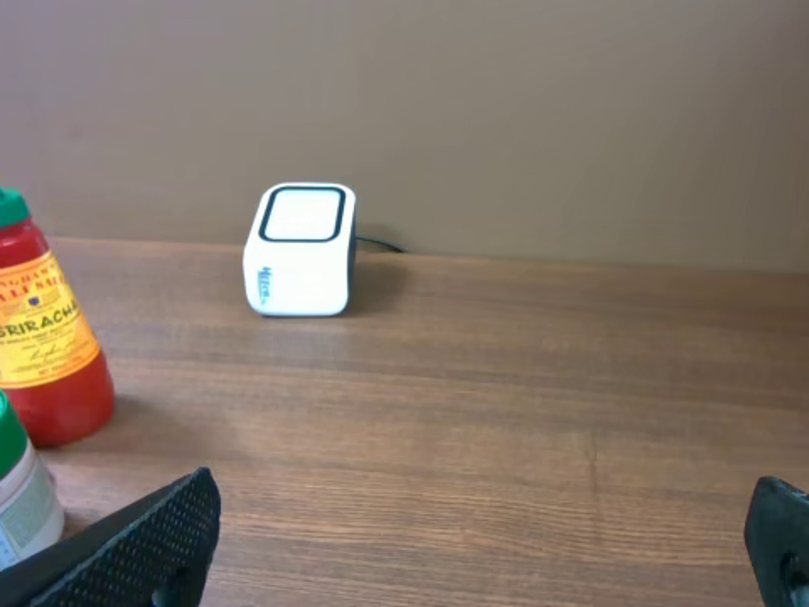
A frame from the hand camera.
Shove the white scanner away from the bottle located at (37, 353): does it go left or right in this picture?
right

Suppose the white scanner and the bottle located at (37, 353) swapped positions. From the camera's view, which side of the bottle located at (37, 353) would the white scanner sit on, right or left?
left

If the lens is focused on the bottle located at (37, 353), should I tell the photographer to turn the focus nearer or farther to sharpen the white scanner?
farther

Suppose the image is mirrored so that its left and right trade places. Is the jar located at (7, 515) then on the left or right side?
right

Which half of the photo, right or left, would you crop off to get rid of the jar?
left

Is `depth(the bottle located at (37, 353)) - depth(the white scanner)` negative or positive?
negative

